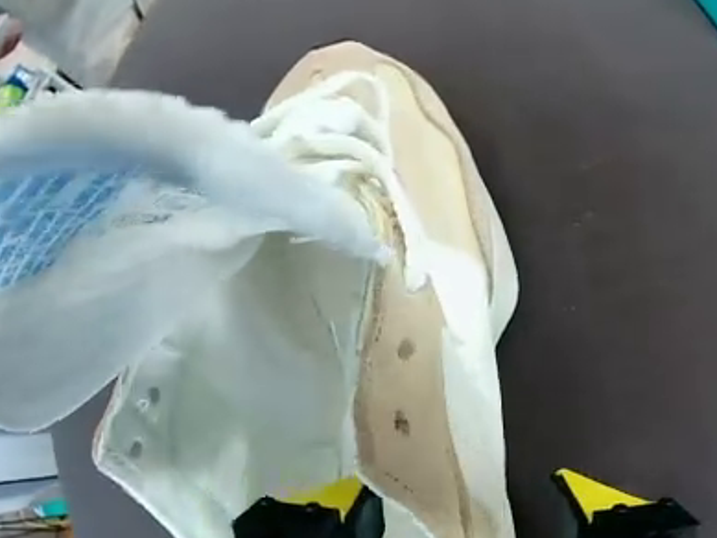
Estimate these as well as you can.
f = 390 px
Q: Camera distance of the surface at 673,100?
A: 15 cm
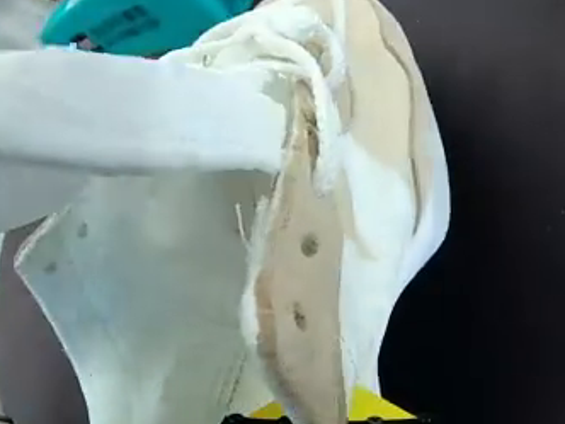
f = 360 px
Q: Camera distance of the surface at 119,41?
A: 42 cm
